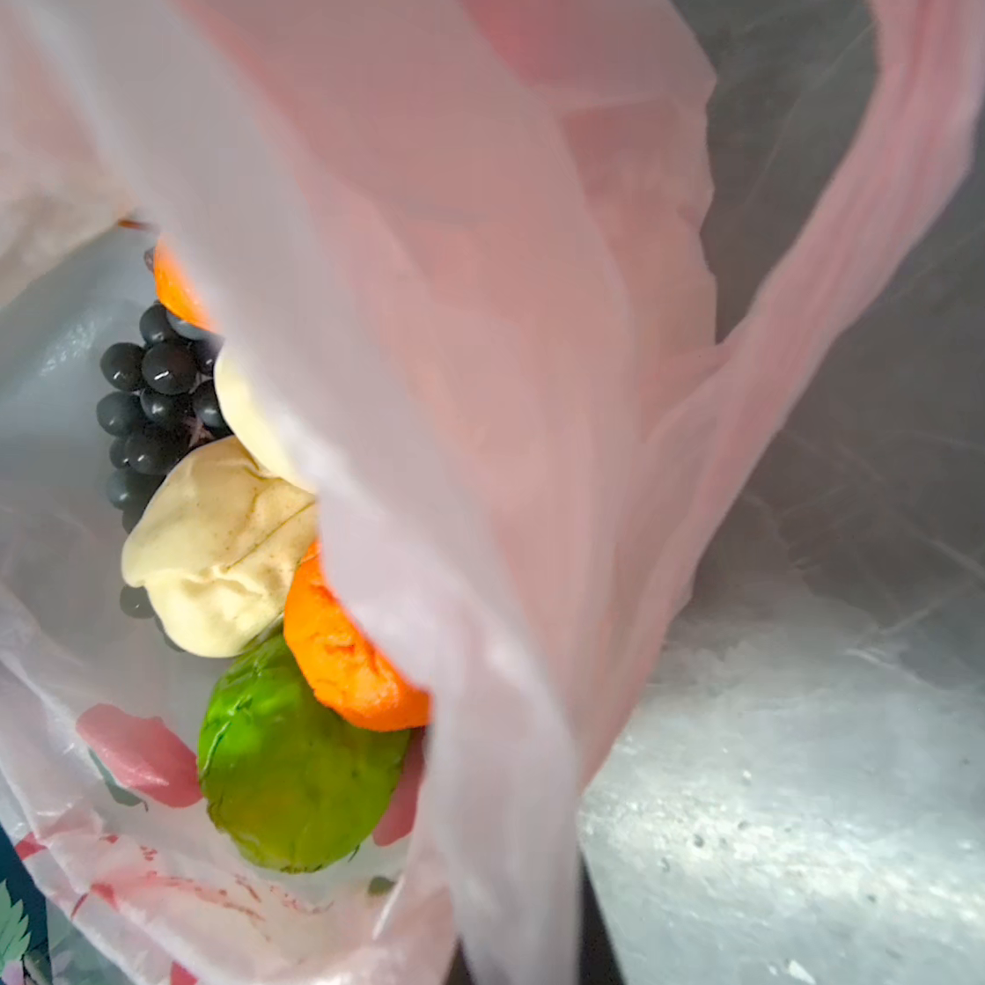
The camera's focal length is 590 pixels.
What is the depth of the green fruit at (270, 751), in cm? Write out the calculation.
Actual size ≈ 6.4 cm
Opposite edges: (209, 705), (371, 829)
Size in pixels = sqrt((371 - 209)^2 + (829 - 705)^2) = 204 px
Distance = focal length * actual size / size in pixels = 590 * 6.4 / 204 = 18.5 cm
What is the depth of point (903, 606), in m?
0.128
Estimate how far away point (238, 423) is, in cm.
18.5
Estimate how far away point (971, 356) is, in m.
0.119
